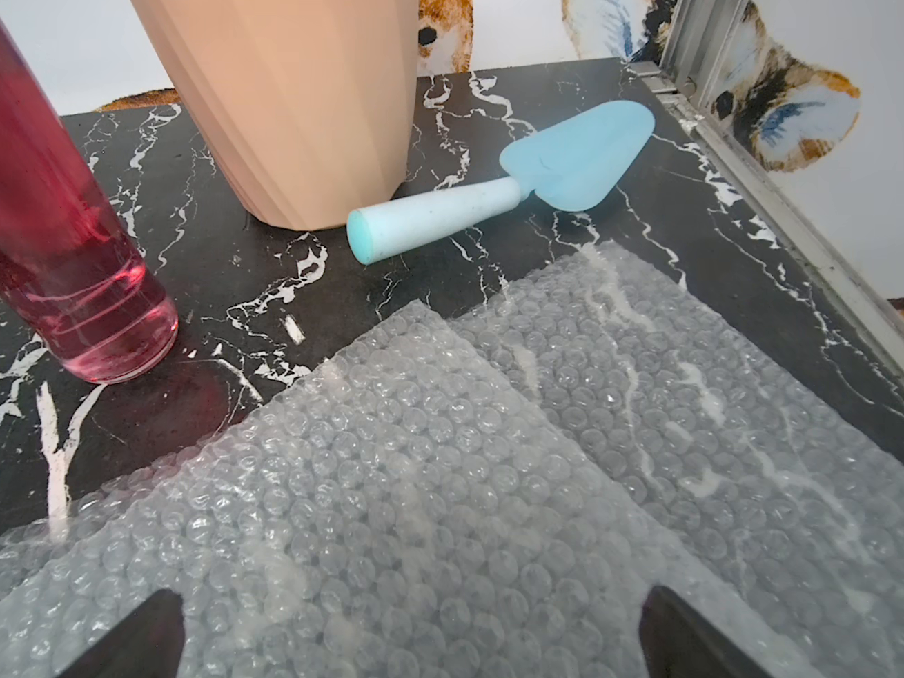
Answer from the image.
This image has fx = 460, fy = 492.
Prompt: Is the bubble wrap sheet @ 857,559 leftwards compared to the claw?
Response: No.

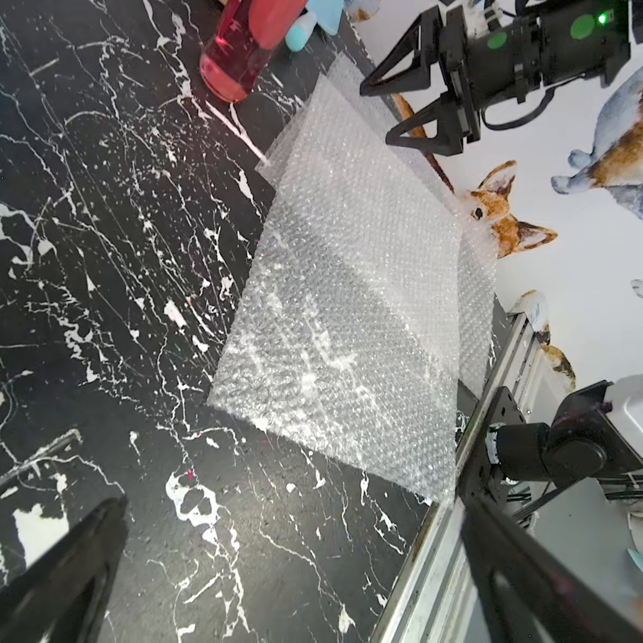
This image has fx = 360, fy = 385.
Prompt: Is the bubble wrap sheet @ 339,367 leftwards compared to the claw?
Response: No.

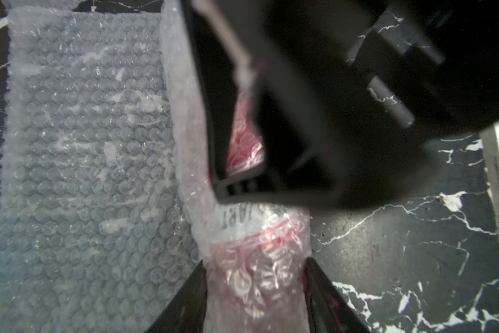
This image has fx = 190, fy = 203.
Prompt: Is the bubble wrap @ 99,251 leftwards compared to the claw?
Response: Yes.

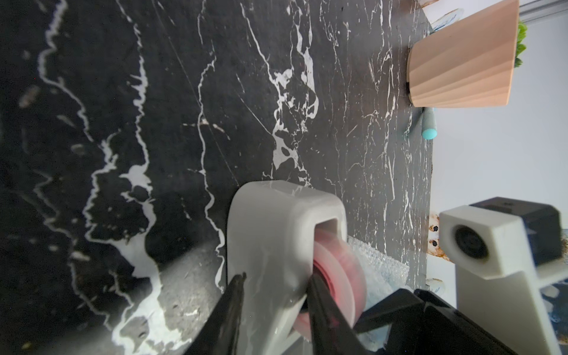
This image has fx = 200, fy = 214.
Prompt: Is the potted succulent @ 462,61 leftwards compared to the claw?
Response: No.

